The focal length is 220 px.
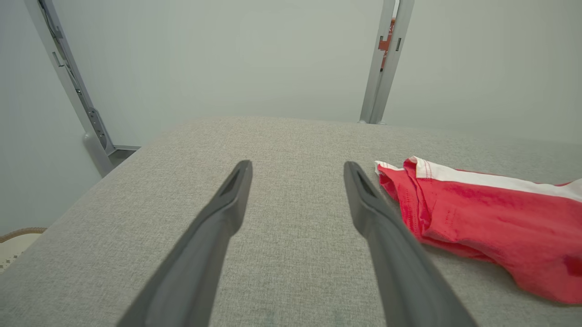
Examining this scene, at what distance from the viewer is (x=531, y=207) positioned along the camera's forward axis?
0.210m

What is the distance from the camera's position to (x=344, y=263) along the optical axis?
191 mm

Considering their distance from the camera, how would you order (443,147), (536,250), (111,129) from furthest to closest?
(111,129) → (443,147) → (536,250)

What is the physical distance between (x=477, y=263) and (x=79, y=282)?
33.9 cm

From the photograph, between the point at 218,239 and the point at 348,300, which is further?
the point at 348,300

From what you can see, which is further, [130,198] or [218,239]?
[130,198]

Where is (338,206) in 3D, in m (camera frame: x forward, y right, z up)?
(0.241, 0.052, -0.055)

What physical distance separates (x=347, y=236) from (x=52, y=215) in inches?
28.85

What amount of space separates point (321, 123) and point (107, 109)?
824 mm

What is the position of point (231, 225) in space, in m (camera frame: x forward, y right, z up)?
(0.079, -0.021, -0.025)

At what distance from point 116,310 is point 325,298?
0.514ft

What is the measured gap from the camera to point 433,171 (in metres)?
0.257

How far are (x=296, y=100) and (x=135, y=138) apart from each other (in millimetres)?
649

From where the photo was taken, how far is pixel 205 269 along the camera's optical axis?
0.202ft

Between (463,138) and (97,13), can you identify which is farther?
(97,13)

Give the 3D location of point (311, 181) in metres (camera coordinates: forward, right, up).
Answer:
(0.273, 0.025, -0.032)

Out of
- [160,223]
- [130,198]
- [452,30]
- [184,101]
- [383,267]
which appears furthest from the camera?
[184,101]

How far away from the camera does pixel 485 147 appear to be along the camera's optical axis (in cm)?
36.5

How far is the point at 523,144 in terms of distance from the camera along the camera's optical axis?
0.391 m

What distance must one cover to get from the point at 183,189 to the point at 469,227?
0.958 feet

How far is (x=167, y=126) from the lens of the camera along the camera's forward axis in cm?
81.7

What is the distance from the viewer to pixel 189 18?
2.033ft

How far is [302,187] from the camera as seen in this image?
0.265m
